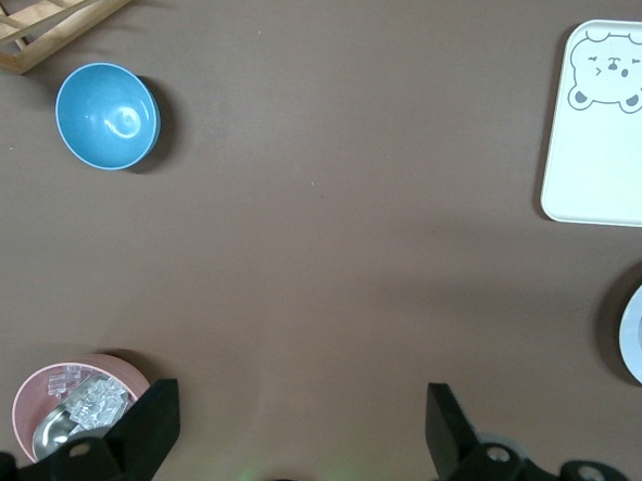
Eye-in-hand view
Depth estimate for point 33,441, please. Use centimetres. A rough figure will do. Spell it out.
Sixty-one centimetres

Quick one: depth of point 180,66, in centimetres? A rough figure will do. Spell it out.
Fifty-nine centimetres

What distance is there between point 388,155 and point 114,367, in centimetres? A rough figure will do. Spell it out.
Fifty centimetres

